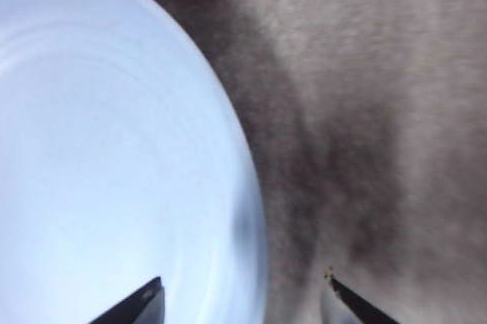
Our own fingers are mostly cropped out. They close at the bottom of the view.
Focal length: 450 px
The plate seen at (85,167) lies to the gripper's left.
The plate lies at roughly 17.9 cm from the camera.
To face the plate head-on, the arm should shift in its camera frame up.
